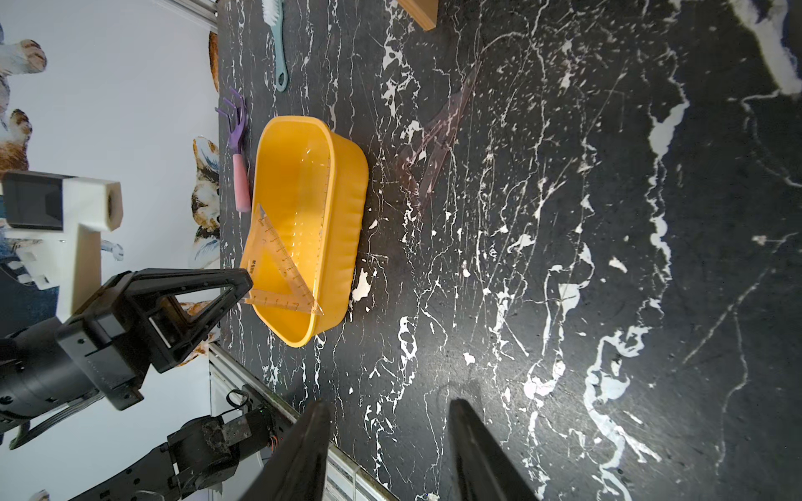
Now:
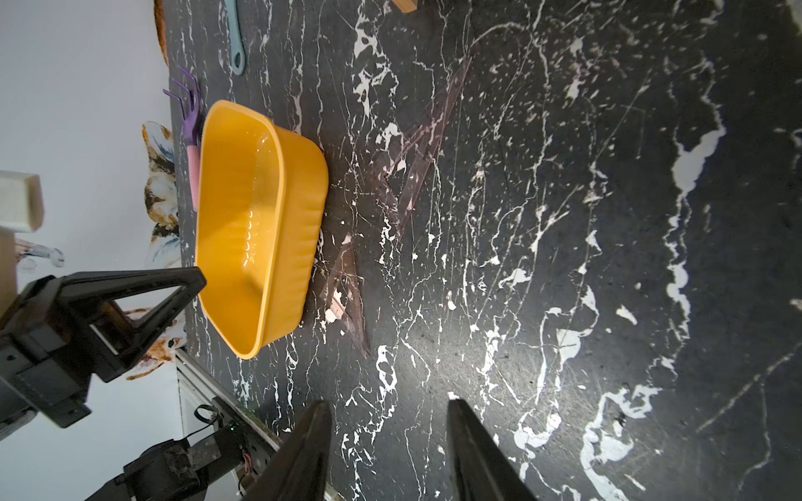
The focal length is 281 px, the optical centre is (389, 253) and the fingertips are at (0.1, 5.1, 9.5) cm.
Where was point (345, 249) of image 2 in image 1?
[372, 233]
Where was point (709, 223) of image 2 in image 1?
[681, 179]
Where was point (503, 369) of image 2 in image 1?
[513, 326]
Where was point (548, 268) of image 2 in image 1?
[549, 231]
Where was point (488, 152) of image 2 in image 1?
[496, 137]
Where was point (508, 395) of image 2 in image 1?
[518, 349]
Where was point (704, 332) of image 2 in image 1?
[683, 272]
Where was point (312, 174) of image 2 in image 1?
[356, 167]
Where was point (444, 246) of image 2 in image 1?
[459, 221]
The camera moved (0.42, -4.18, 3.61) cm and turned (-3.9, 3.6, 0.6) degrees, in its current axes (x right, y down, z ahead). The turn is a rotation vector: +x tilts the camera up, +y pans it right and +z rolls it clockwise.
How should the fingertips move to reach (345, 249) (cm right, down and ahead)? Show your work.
Same point in image 1: (372, 233)
Lens distortion: small
Corrected for the turn = (372, 233) rotated by (3.9, -3.6, -0.6) degrees = (354, 214)
Shift in y = 214 - 249 = -35 px
Pixels from centre = 214 - 253 = -39 px
Depth = (focal length * move down - pixels from centre * move ahead) / shift = (281 * (-4.18) - (-39) * 3.61) / (-35) = (-1174.58 - (-140.79)) / (-35) = -1033.79 / (-35) = 29.5 cm
Right of the camera = (x - centre x) * depth / focal length = (345 - 389) * 29.5 / 281 = -4.6 cm
Down from the camera = (y - centre y) * depth / focal length = (249 - 253) * 29.5 / 281 = -0.4 cm
From the fingertips = (right, down, depth) - fingertips = (-4.6, -0.4, 29.5) - (0.1, 5.1, 9.5) = (-4.7, -5.5, 20.0) cm
Between the fingers? no
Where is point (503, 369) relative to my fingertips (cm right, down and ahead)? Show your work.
Same point in image 1: (513, 326)
Lens distortion: small
Corrected for the turn = (513, 326) rotated by (3.9, -3.6, -0.6) degrees = (491, 303)
Shift in y = 303 - 369 = -66 px
Pixels from centre = 303 - 253 = 50 px
Depth = (focal length * move down - pixels from centre * move ahead) / shift = (281 * (-4.18) - 50 * 3.61) / (-66) = (-1174.58 - 180.5) / (-66) = -1355.08 / (-66) = 20.5 cm
Right of the camera ~ 8.3 cm
Down from the camera ~ 7.9 cm
From the fingertips = (right, down, depth) - fingertips = (8.3, 7.9, 20.5) - (0.1, 5.1, 9.5) = (8.2, 2.8, 11.0) cm
Between the fingers? no
